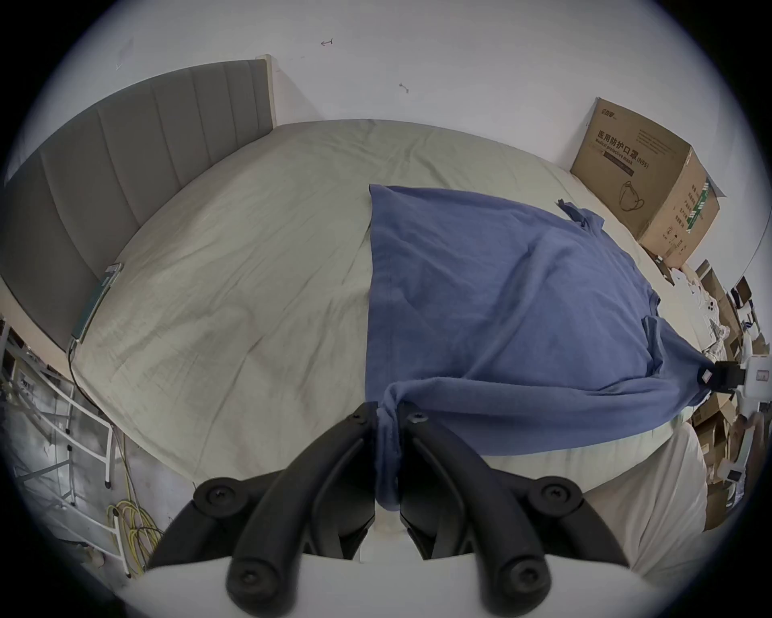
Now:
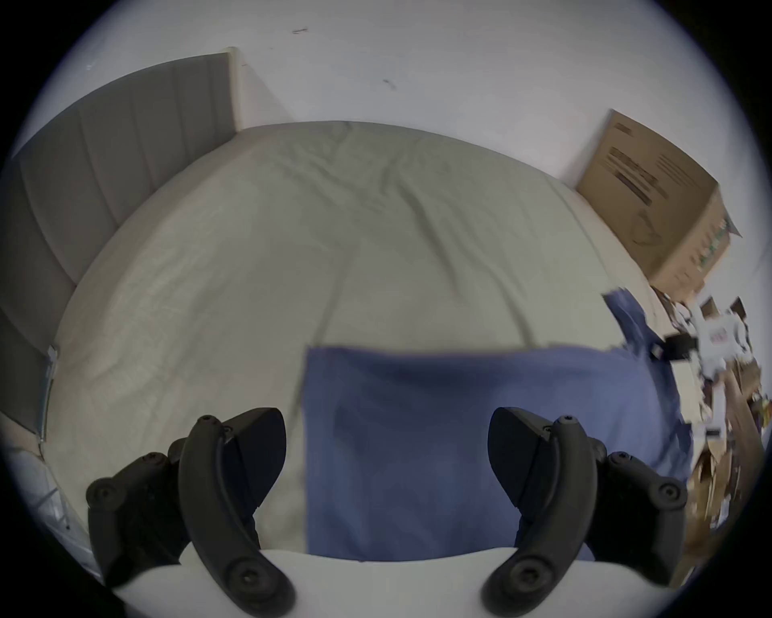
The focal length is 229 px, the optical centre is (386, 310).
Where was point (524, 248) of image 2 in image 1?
[510, 194]
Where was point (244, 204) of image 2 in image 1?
[309, 164]
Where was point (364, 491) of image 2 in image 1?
[413, 277]
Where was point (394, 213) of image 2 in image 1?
[416, 170]
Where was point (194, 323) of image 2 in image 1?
[289, 213]
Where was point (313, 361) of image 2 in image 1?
[377, 222]
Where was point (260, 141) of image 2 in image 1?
[301, 132]
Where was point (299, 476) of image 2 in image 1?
[370, 271]
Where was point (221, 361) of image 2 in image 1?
[314, 226]
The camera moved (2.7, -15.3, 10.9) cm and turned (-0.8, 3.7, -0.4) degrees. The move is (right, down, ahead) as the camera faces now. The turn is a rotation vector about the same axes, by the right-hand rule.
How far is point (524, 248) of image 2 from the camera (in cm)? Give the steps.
Match in image 1: (510, 194)
Lens distortion: too large to triangulate
Estimated depth ≈ 30.0 cm
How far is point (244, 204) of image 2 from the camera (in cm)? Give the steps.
Match in image 1: (309, 164)
Lens distortion: too large to triangulate
Estimated depth ≈ 27.5 cm
